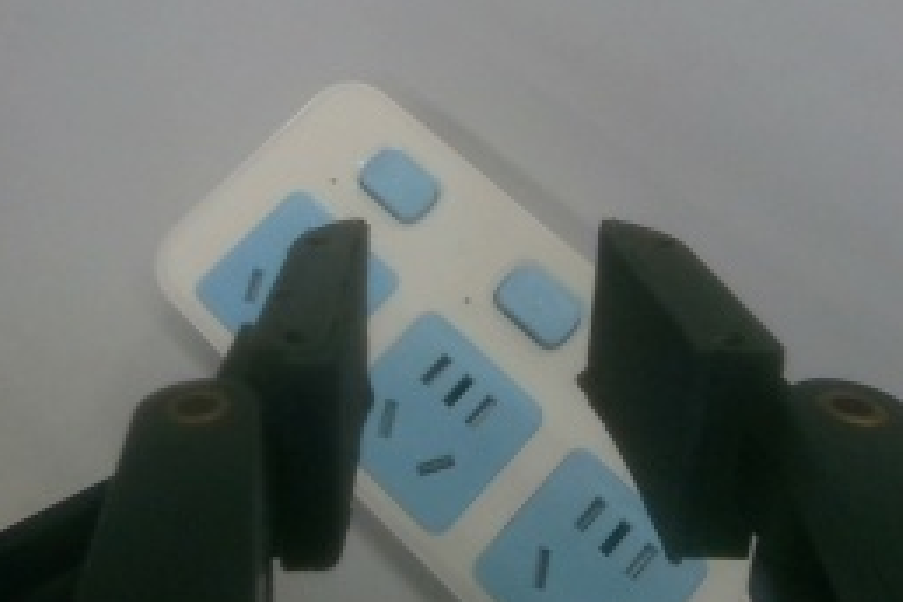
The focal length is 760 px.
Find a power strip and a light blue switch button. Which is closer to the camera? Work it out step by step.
Power strip: at (495, 484), depth ≈ 15.4 cm
Light blue switch button: at (397, 183), depth ≈ 17.5 cm
Depths: 15.4 < 17.5
Closer to the camera: power strip
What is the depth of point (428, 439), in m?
0.158
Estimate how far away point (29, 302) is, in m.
0.201
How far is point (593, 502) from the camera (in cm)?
15.1
